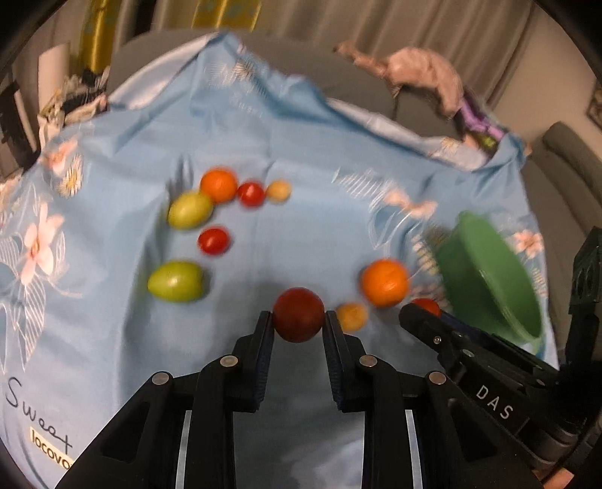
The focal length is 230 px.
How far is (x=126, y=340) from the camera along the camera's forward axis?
0.379 ft

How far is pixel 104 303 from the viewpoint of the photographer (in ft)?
0.436

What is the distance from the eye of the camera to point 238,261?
0.659ft

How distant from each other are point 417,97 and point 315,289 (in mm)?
643

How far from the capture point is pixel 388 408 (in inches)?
2.11

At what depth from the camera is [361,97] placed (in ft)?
1.514

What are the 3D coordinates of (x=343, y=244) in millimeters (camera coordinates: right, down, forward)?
(49, -15, 255)

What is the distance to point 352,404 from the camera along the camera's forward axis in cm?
6.4

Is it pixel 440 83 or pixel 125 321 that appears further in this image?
pixel 440 83

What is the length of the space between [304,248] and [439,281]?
14.9 cm

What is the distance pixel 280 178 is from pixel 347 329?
7.40 inches

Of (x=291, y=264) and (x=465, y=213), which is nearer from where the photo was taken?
(x=291, y=264)

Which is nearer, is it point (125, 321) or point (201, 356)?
point (125, 321)

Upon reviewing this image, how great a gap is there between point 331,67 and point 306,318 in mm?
585

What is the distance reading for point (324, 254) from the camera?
0.776ft

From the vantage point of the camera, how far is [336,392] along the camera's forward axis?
74 millimetres

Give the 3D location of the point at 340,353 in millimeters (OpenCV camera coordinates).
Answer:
(16, 37, 83)
